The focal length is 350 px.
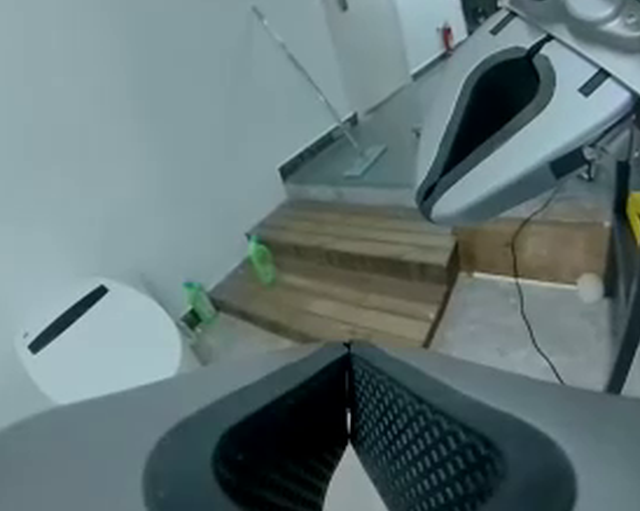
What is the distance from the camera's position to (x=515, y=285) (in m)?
1.269

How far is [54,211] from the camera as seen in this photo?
3.577 ft

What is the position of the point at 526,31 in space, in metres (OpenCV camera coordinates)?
(0.100, -0.103, 0.128)

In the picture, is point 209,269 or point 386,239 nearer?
point 386,239

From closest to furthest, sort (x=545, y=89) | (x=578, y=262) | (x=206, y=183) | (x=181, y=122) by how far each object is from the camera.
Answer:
(x=545, y=89) → (x=578, y=262) → (x=181, y=122) → (x=206, y=183)

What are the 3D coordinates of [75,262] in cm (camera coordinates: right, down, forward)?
(-88.6, 6.2, 118.9)

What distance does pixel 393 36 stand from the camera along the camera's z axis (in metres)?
2.716

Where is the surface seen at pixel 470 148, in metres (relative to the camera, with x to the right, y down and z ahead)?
(0.077, -0.053, 0.164)

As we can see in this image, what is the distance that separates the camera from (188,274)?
1585 mm

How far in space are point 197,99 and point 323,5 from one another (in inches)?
48.62

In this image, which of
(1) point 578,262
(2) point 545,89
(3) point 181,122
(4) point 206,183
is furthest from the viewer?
(4) point 206,183

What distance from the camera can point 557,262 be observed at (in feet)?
3.730

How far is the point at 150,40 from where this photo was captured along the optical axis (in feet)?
3.923

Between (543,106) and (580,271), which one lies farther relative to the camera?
(580,271)

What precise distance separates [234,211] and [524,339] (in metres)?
1.369

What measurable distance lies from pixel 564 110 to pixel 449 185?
0.060 metres

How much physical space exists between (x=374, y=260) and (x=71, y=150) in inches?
47.35

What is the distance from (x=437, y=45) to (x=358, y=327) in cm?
383.1

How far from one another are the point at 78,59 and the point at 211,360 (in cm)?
127.9

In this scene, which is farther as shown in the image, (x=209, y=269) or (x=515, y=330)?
(x=209, y=269)

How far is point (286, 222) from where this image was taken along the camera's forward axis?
179.2 centimetres

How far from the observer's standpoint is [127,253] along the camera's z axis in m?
1.341

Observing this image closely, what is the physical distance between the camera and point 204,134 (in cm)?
150.7
